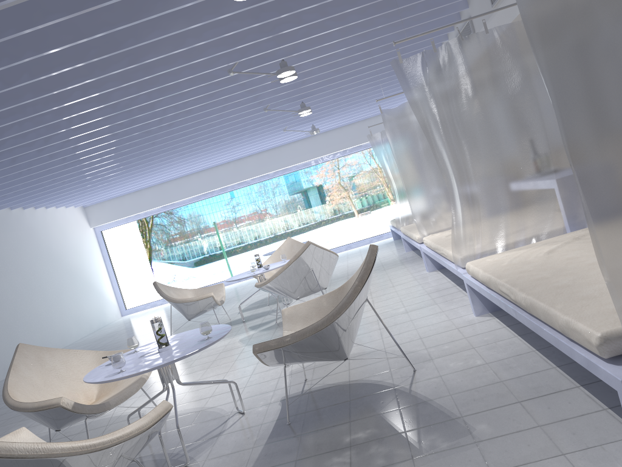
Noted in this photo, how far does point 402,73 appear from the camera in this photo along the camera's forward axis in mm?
3733

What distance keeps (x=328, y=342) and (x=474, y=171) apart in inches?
68.6

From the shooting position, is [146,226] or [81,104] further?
[146,226]

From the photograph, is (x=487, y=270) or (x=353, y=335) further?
(x=487, y=270)

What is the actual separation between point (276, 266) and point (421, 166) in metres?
1.96

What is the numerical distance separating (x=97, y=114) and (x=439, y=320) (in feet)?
12.0

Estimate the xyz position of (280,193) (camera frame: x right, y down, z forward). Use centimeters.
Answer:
(-72, -95, 1285)

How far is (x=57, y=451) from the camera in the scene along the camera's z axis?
5.75 feet

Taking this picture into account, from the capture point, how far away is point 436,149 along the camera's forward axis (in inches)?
149

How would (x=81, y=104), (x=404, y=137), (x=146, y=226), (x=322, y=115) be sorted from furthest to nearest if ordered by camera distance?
(x=146, y=226) > (x=322, y=115) > (x=404, y=137) > (x=81, y=104)

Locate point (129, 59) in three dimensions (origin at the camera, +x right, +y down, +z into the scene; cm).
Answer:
(-136, -130, 403)

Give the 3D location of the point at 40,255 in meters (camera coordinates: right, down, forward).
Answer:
(-4.69, 0.38, 9.33)

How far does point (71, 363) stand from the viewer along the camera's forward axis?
11.9 ft

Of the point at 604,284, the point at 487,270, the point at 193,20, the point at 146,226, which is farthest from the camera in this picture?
the point at 146,226

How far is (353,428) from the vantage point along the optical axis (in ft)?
8.31

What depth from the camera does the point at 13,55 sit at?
11.1ft

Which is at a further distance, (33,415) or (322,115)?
(322,115)

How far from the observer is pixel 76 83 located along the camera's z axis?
4.07 meters

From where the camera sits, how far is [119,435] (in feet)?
6.25

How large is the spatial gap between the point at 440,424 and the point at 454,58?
247 cm

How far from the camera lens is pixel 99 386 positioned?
11.8ft

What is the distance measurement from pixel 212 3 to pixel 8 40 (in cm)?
130

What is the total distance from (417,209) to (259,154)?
5719 millimetres
